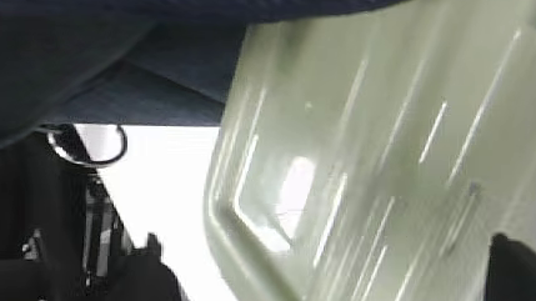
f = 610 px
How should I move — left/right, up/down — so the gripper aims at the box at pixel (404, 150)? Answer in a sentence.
Move the gripper 1.9 cm to the right and 1.4 cm up.
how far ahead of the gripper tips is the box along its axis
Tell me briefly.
3.1 cm in the pointing direction.
